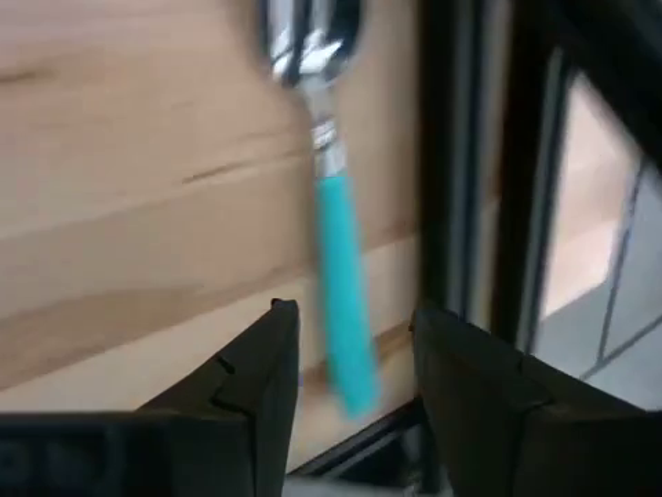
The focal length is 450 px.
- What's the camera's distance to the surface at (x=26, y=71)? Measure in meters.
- The depth is 0.111 m.
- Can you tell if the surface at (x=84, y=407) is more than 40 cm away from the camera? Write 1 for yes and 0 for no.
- 0
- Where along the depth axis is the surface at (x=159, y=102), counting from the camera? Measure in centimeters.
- The depth is 13.1 cm.
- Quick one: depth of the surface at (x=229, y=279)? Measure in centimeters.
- The camera is 16.4 cm from the surface at (x=229, y=279).
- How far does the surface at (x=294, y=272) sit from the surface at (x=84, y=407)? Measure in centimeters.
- About 8.7 cm.
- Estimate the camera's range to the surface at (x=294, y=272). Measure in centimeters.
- 18.0 cm from the camera.
